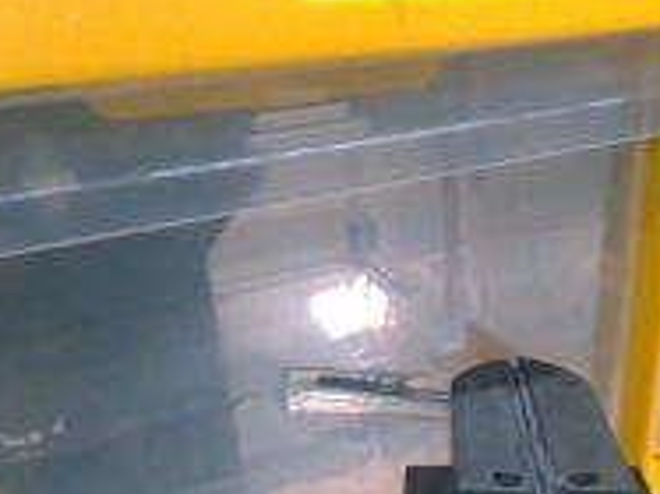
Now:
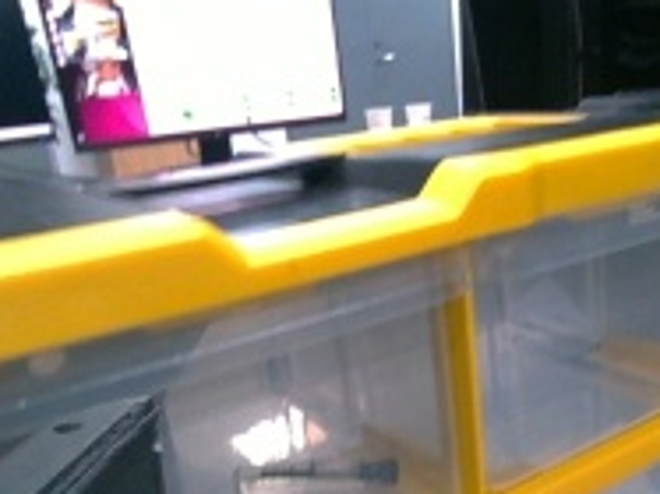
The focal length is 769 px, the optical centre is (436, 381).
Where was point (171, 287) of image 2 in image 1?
[129, 9]
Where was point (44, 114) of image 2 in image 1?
out of view
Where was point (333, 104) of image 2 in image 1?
out of view
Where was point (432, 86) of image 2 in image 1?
out of view
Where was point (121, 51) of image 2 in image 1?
out of view
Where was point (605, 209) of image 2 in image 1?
out of view
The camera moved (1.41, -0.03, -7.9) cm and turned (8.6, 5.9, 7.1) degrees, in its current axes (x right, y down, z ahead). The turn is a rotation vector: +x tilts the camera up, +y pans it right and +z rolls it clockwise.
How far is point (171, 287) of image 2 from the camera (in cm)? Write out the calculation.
In image 1: (129, 9)
Lens distortion: small
With the camera's turn undone = (129, 9) rotated by (-8.6, -5.9, -7.1) degrees = (16, 172)
Parallax in x = 16 - 171 = -155 px
Pixels from centre = 16 - 436 = -420 px
Depth = (focal length * move right - pixels from centre * move ahead) / parallax = (769 * 1.41 - (-420) * (-7.9)) / (-155) = (1084.29 - 3318) / (-155) = -2233.71 / (-155) = 14.4 cm
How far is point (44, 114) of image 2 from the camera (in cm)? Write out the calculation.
In image 1: out of view, so can't triangulate
Estimated depth: about 154.7 cm
